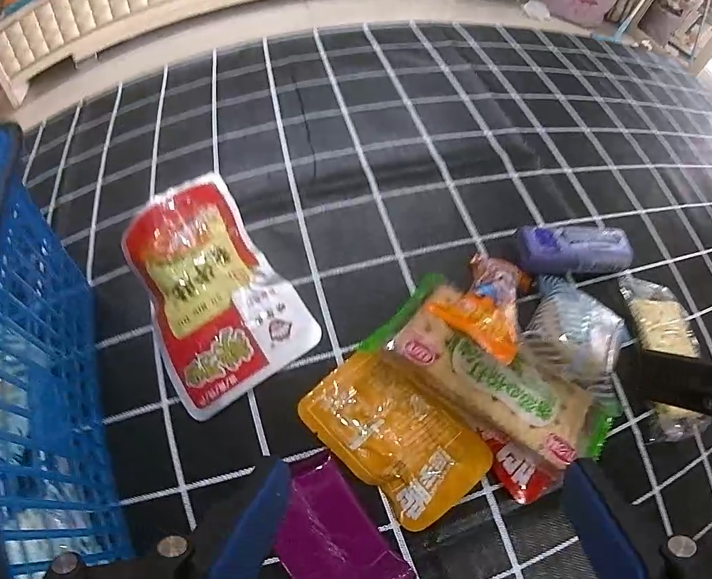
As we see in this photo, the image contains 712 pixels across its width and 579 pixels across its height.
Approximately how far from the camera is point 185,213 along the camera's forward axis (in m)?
0.242

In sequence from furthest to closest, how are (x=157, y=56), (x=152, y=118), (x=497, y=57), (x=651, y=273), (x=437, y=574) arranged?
(x=157, y=56), (x=497, y=57), (x=152, y=118), (x=651, y=273), (x=437, y=574)

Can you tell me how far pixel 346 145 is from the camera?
0.287 m

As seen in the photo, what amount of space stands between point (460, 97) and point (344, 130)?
0.347 feet

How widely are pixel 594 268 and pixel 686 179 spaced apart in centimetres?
19.5

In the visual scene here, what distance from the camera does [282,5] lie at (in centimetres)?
123.3

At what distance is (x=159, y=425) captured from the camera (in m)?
0.200

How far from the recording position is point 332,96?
31.4 cm

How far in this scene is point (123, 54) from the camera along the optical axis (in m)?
1.147

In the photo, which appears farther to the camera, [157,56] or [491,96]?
[157,56]

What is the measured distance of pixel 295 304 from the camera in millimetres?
227

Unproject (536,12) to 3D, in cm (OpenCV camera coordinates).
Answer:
(63.3, -112.4, 126.2)

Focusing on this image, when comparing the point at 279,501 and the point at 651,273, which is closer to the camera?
the point at 279,501

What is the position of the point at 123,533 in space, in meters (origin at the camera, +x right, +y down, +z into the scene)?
(-0.133, 0.122, 0.171)

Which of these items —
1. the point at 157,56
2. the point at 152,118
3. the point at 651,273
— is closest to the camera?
the point at 651,273

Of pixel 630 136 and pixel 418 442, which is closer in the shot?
pixel 418 442

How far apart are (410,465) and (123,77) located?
1442mm

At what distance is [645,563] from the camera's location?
0.052 metres

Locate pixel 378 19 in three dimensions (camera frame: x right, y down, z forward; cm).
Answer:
(3.5, -90.9, 118.5)

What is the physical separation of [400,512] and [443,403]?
0.057 meters

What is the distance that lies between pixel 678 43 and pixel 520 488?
2.710m

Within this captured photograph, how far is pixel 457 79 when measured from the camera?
330mm

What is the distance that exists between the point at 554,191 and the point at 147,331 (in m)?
0.285
